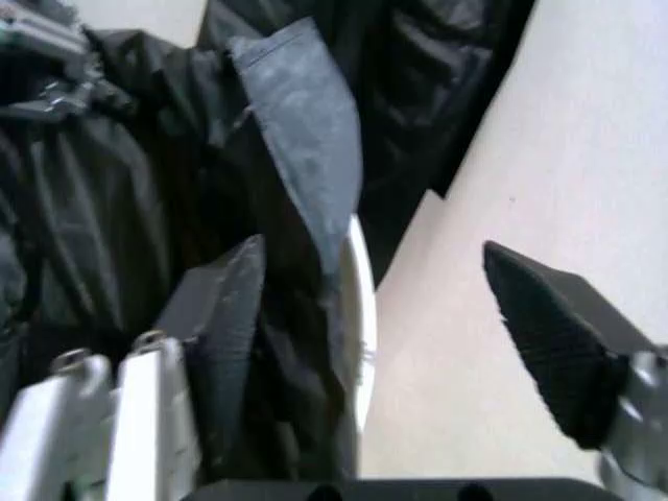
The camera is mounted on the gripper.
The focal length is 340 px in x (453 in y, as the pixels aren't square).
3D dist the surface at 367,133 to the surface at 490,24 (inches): 5.5
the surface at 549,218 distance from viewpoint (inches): 15.7
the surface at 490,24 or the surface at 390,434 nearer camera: surface at 490,24
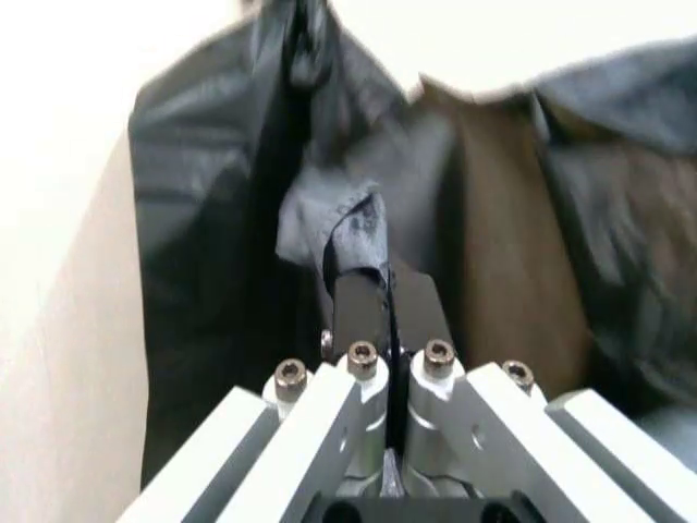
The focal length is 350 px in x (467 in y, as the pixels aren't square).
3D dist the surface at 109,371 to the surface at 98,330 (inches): 1.1
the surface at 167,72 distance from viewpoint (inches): 10.2
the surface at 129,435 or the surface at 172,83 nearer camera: surface at 172,83
